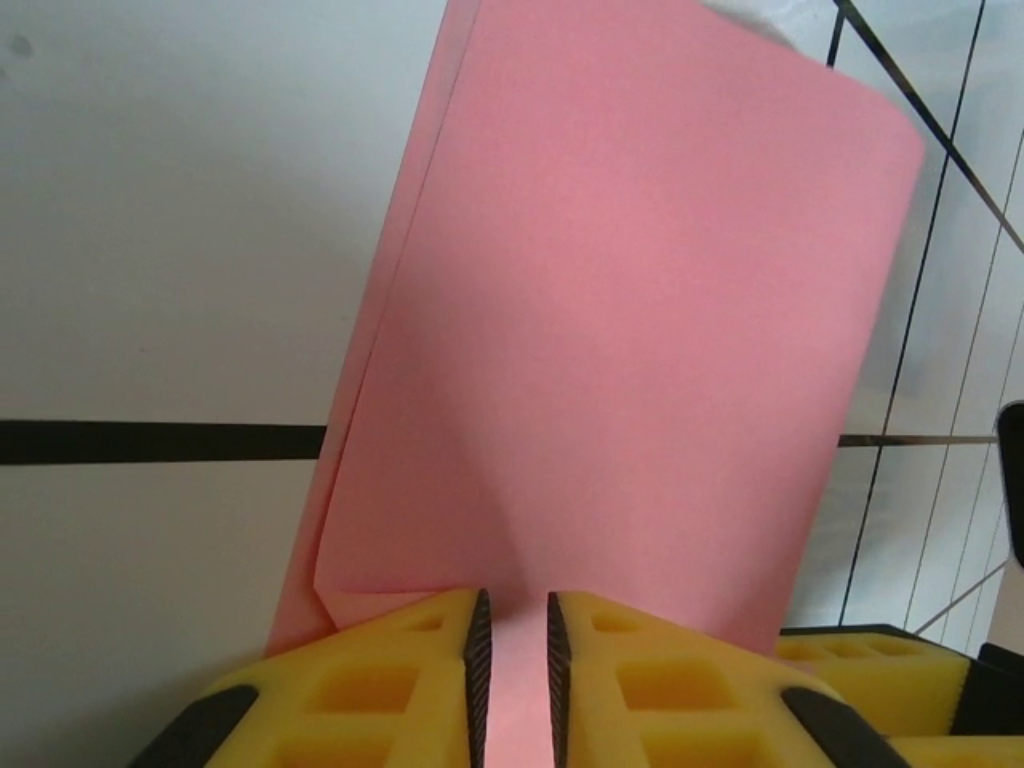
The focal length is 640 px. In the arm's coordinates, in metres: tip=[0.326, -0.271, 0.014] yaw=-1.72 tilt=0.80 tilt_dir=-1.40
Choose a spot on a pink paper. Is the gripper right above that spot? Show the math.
Pink paper: pixel (640, 322)
Spot straight below the gripper: (506, 610)
Error right in the image ≈ 0.029 m
Error up in the image ≈ 0.041 m
Image right, in the arm's axes = (cos(yaw), sin(yaw)) = (cos(-1.72), sin(-1.72)) = (-0.149, -0.989)
Image up, in the arm's axes = (-sin(yaw), cos(yaw)) = (0.989, -0.149)
Move = error right * image right + error up * image up = 0.029 * (-0.149, -0.989) + 0.041 * (0.989, -0.149) = (0.036, -0.035) m
Target = tip + move = (0.326, -0.271) + (0.036, -0.035) = (0.362, -0.306) m
Distance to move = sqrt(0.036^2 + (-0.035)^2) = 0.050 m
Lined up (within 0.02 m)? 0.050 >= 0.02, so no
